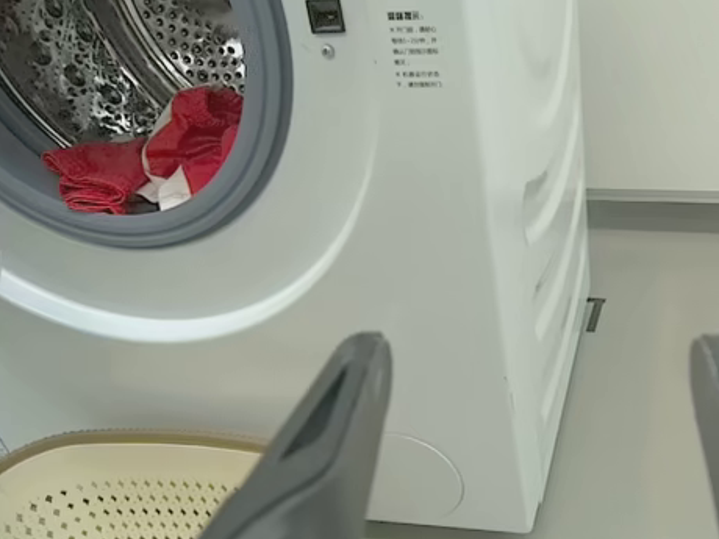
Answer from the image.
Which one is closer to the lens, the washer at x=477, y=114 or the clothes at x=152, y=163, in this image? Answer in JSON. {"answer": "washer"}
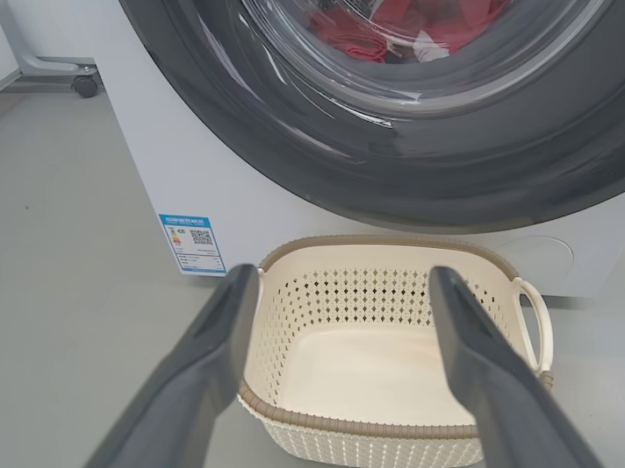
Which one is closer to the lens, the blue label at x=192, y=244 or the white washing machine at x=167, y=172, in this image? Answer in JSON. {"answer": "white washing machine"}
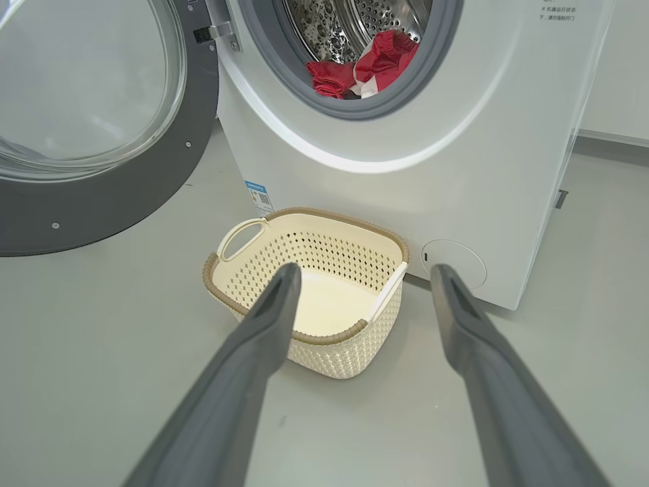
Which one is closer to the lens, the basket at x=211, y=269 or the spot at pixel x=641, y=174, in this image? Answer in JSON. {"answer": "basket at x=211, y=269"}
